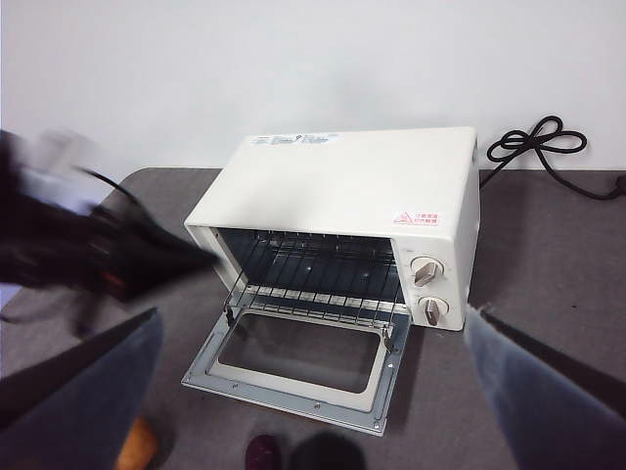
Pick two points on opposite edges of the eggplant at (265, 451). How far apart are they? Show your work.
True size ≈ 4.3 cm
Opposite edges: (245, 451), (281, 451)
Apparent size = 281 - 245 = 36 px
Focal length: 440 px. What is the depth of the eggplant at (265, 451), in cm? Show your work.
Depth = focal length · true size / apparent size = 440 · 4.3 / 36 = 52.6 cm
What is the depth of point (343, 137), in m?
0.647
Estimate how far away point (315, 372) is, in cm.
61.8
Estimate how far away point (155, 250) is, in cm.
36.9
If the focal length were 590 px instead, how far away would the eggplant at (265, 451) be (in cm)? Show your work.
Depth = focal length · true size / apparent size = 590 · 4.3 / 36 = 70.5 cm
